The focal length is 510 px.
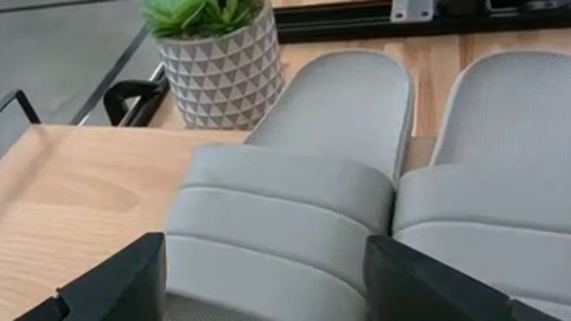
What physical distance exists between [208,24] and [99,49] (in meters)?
2.337

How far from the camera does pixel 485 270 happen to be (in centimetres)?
17.7

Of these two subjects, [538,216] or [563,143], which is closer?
[538,216]

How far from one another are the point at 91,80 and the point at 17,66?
0.592m

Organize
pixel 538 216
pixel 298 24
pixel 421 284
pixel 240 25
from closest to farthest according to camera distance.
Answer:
pixel 421 284 < pixel 538 216 < pixel 240 25 < pixel 298 24

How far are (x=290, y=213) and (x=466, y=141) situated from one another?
106 mm

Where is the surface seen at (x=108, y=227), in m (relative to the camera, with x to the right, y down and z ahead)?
(-0.112, 0.042, 0.308)

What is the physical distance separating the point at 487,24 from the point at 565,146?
1.467 feet

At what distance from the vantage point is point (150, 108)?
2.086 feet

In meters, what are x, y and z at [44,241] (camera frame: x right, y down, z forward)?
(-0.154, 0.052, 0.307)

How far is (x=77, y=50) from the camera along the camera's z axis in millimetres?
2639

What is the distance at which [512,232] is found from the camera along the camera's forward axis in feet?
0.595

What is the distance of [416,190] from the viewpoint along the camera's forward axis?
0.203 meters

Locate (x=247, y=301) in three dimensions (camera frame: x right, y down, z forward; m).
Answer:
(-0.014, 0.052, 0.187)

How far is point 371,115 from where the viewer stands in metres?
0.286

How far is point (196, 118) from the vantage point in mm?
560

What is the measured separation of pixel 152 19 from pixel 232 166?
34.9 centimetres

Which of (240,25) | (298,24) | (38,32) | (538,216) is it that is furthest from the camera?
(38,32)

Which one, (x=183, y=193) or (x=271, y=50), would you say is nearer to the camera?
(x=183, y=193)

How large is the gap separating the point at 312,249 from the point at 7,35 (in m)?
3.374

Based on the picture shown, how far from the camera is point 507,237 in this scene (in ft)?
0.593

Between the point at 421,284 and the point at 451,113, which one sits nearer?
the point at 421,284

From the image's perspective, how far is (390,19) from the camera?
684 millimetres
